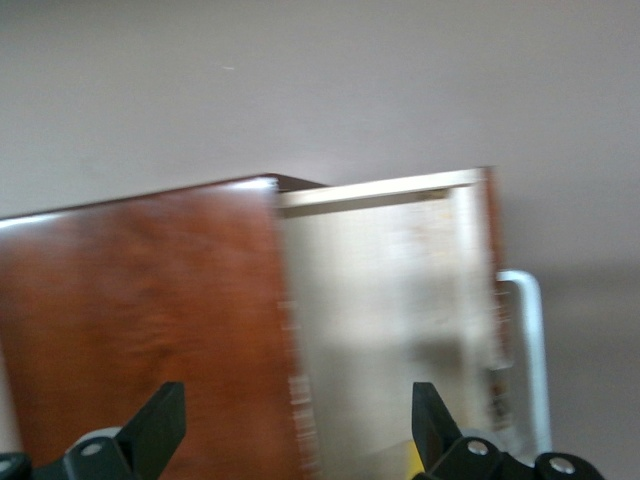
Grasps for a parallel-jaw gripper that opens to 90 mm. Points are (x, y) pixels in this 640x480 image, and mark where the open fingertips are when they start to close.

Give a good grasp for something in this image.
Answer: [[510, 302], [540, 298]]

